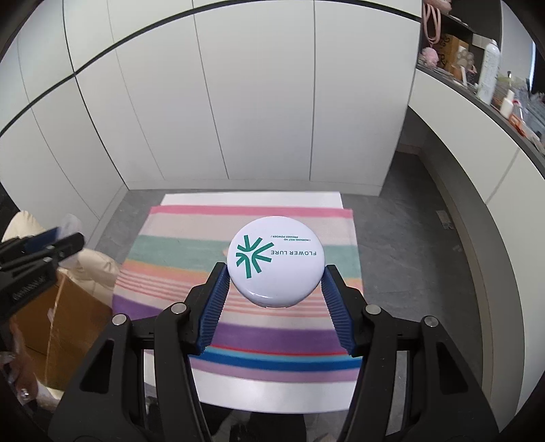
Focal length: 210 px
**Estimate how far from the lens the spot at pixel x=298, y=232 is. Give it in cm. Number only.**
12.1

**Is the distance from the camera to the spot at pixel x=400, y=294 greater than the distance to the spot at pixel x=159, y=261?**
yes

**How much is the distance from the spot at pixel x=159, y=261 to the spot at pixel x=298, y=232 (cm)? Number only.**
46.2

